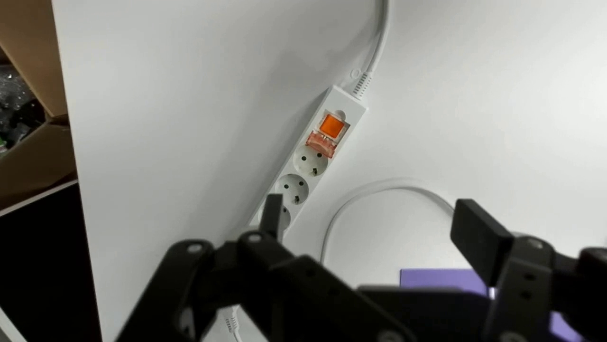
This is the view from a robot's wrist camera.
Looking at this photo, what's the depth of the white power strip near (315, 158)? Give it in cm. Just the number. 40.1
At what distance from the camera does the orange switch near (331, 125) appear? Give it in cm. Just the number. 38.6
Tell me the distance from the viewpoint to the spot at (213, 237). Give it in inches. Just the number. 18.9
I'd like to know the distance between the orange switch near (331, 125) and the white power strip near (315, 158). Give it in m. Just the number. 0.043
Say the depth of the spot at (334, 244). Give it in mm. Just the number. 468
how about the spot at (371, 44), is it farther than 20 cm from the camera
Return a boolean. True
